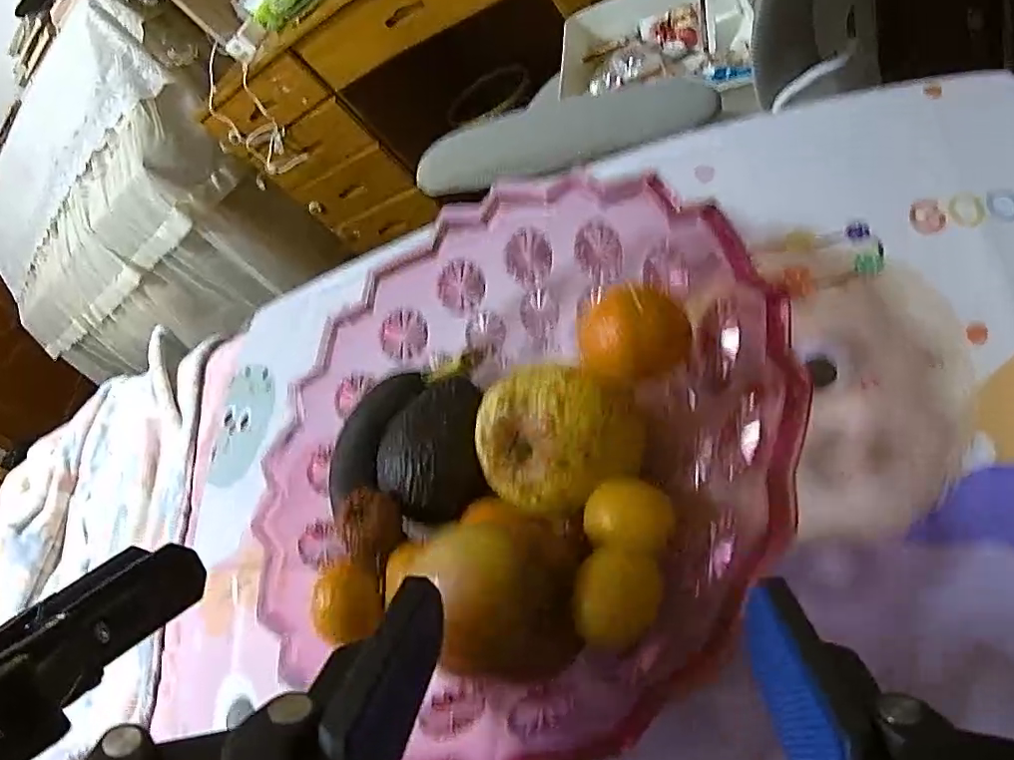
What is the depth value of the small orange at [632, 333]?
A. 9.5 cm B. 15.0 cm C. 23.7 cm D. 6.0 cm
C
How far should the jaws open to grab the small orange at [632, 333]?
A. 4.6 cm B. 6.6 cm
A
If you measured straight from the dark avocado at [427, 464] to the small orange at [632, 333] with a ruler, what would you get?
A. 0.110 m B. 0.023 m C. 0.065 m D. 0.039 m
A
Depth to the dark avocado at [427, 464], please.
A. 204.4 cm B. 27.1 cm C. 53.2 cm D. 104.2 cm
B
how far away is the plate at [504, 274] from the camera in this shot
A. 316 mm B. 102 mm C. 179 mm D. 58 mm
A
